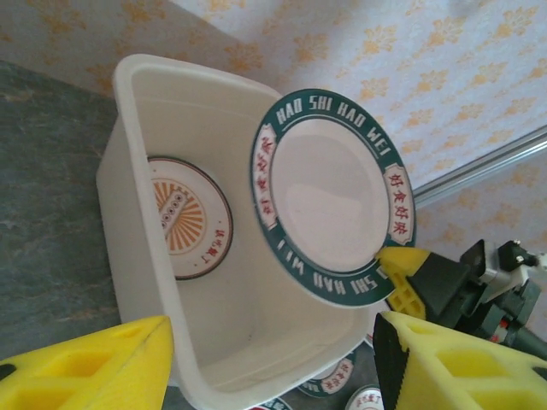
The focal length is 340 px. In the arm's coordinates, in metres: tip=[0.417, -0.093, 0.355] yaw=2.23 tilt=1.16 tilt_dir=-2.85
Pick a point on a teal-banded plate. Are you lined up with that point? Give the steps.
Teal-banded plate: at (331, 188)
Going straight down, the gripper lands at: (49, 392)
Error right in the picture ≈ 0.127 m
Error up in the picture ≈ 0.149 m
Picture right, in the arm's axes = (cos(yaw), sin(yaw)) = (cos(2.23), sin(2.23)) = (-0.612, 0.790)
Picture up, in the arm's axes = (-sin(yaw), cos(yaw)) = (-0.790, -0.612)
Move = error right × picture right + error up × picture up = 0.127 × (-0.612, 0.790) + 0.149 × (-0.790, -0.612) = (-0.195, 0.009) m
Goal = tip + move = (0.417, -0.093) + (-0.195, 0.009) = (0.222, -0.084) m
Length of the move = √((-0.195)² + 0.009²) = 0.195 m
Lined up (within 0.02 m)? 0.195 ≥ 0.02, so no
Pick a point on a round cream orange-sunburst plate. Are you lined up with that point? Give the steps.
Round cream orange-sunburst plate: at (192, 204)
Going straight down, the gripper lands at: (49, 392)
Error right in the picture ≈ 0.104 m
Error up in the picture ≈ 0.242 m
Picture right, in the arm's axes = (cos(yaw), sin(yaw)) = (cos(2.23), sin(2.23)) = (-0.612, 0.790)
Picture up, in the arm's axes = (-sin(yaw), cos(yaw)) = (-0.790, -0.612)
Move = error right × picture right + error up × picture up = 0.104 × (-0.612, 0.790) + 0.242 × (-0.790, -0.612) = (-0.255, -0.066) m
Goal = tip + move = (0.417, -0.093) + (-0.255, -0.066) = (0.162, -0.159) m
Length of the move = √((-0.255)² + (-0.066)²) = 0.263 m
Lined up (within 0.02 m)? 0.263 ≥ 0.02, so no
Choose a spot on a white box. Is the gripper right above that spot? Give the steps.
White box: at (253, 336)
Going straight down, the gripper lands at: (49, 392)
Error right in the picture ≈ 0.228 m
Error up in the picture ≈ 0.079 m
Picture right, in the arm's axes = (cos(yaw), sin(yaw)) = (cos(2.23), sin(2.23)) = (-0.612, 0.790)
Picture up, in the arm's axes = (-sin(yaw), cos(yaw)) = (-0.790, -0.612)
Move = error right × picture right + error up × picture up = 0.228 × (-0.612, 0.790) + 0.079 × (-0.790, -0.612) = (-0.202, 0.132) m
Goal = tip + move = (0.417, -0.093) + (-0.202, 0.132) = (0.215, 0.039) m
Length of the move = √((-0.202)² + 0.132²) = 0.241 m
Lined up (within 0.02 m)? 0.241 ≥ 0.02, so no
